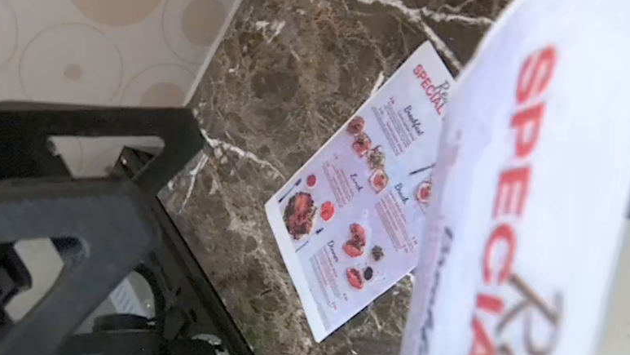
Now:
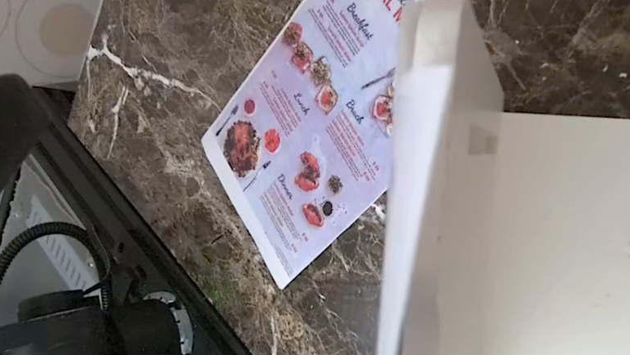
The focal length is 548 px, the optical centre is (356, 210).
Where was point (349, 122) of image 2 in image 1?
[395, 201]
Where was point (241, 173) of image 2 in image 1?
[296, 236]
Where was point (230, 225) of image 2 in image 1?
[279, 281]
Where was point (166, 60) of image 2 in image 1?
[245, 136]
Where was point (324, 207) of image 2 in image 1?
[365, 272]
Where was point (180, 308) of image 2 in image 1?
[224, 350]
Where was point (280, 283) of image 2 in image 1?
[317, 337]
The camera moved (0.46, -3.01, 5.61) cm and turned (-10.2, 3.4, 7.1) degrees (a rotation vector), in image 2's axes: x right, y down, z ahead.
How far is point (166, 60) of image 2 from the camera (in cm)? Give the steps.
Same point in image 1: (245, 136)
Lens distortion: small, but non-square pixels can throw off triangulation
Depth: about 47.1 cm
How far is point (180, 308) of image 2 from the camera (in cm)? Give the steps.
Same point in image 1: (224, 350)
Lens distortion: small, but non-square pixels can throw off triangulation
Depth: about 46.4 cm
